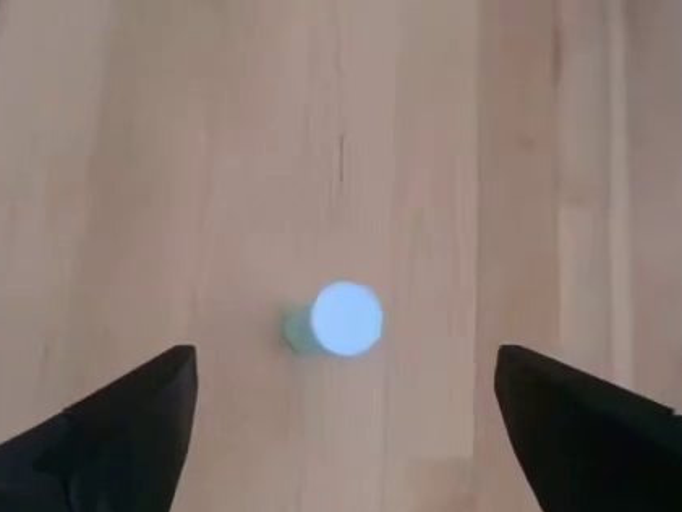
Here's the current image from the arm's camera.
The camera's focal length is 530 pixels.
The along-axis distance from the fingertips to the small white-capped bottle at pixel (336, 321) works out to 7 cm.
